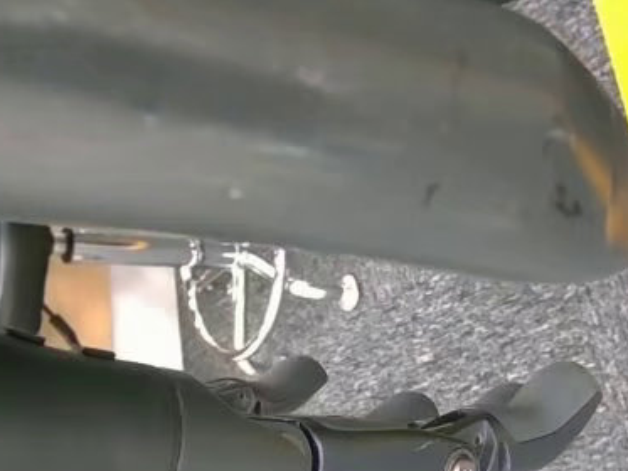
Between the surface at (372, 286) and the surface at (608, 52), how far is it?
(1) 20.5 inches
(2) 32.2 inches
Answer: 1
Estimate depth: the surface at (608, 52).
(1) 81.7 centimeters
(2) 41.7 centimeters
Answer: 1
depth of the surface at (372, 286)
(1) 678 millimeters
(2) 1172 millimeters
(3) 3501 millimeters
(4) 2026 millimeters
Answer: 2
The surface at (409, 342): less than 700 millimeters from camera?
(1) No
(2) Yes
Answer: 1
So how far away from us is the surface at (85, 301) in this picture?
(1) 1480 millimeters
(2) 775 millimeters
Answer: 1
